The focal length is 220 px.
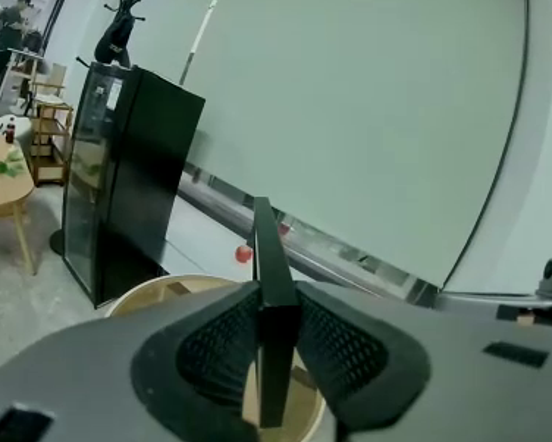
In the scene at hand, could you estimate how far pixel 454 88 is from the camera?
25.63 inches

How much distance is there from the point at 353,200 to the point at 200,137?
89.4cm

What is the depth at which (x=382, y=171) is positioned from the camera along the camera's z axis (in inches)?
33.31

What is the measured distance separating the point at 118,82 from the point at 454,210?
1362 mm

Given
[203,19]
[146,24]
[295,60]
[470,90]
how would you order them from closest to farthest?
[470,90], [295,60], [203,19], [146,24]

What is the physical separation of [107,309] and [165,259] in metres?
0.397

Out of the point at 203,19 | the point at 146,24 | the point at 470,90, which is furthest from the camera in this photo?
the point at 146,24

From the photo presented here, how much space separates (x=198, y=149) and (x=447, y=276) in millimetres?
1400

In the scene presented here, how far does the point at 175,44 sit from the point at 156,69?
0.229 meters

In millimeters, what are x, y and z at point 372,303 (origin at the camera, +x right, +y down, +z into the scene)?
(37, 33, 84)

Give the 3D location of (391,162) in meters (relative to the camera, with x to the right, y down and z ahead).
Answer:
(0.475, -0.228, 0.825)

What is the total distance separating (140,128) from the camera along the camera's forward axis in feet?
2.224

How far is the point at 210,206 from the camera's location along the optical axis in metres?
1.387

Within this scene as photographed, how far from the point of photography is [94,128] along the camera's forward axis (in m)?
0.655

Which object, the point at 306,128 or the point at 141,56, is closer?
the point at 306,128

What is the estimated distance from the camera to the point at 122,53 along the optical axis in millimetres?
770

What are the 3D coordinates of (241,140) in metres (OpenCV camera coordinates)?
(-0.178, -0.408, 1.067)

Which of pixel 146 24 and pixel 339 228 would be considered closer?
pixel 339 228

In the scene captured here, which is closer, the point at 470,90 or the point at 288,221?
the point at 470,90

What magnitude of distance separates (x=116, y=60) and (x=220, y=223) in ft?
3.536

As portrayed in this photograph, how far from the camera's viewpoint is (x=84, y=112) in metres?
0.679

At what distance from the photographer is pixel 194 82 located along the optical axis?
3.673ft

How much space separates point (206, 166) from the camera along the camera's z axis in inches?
46.63
